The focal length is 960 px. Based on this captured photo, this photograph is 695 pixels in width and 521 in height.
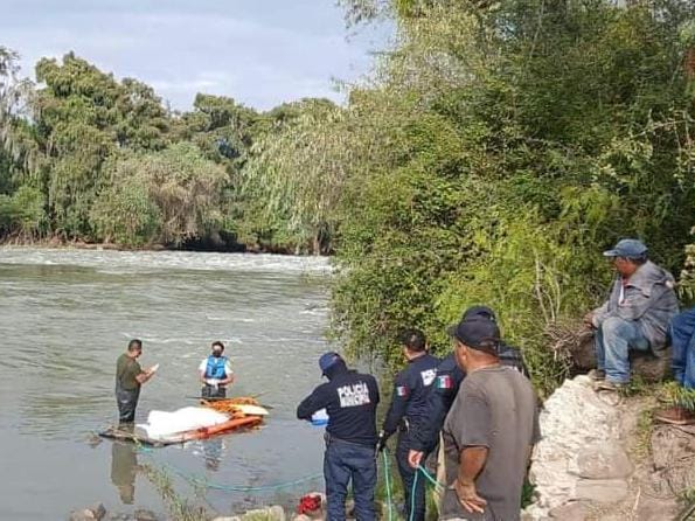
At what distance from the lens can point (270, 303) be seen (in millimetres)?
35236

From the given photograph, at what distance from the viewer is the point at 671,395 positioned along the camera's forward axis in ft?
21.9

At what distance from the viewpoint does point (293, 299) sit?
36.9 m

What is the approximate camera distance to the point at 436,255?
456 inches

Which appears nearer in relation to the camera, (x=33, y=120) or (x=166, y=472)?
(x=166, y=472)

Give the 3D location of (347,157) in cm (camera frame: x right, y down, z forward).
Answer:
(0, -187, 1733)

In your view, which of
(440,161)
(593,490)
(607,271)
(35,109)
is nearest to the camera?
(593,490)

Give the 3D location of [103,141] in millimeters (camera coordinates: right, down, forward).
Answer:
(-16872, -8198, 66558)

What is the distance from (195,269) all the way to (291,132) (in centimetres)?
3068

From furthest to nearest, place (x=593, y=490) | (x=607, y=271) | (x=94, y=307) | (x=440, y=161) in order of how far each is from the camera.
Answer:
(x=94, y=307) → (x=440, y=161) → (x=607, y=271) → (x=593, y=490)

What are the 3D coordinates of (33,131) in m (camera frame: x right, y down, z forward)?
(-22.17, -9.11, 68.06)

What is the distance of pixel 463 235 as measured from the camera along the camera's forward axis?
11462mm

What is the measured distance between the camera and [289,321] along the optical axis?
29.9 meters

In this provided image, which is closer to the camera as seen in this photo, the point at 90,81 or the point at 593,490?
the point at 593,490

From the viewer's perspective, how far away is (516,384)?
460 cm

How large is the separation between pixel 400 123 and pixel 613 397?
21.8ft

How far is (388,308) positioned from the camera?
12280mm

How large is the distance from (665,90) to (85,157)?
199ft

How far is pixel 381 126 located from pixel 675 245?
600 cm

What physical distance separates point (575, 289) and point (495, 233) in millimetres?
1501

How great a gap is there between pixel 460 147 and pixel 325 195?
284 inches

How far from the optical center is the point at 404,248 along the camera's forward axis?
11830 millimetres

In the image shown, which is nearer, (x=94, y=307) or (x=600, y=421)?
(x=600, y=421)
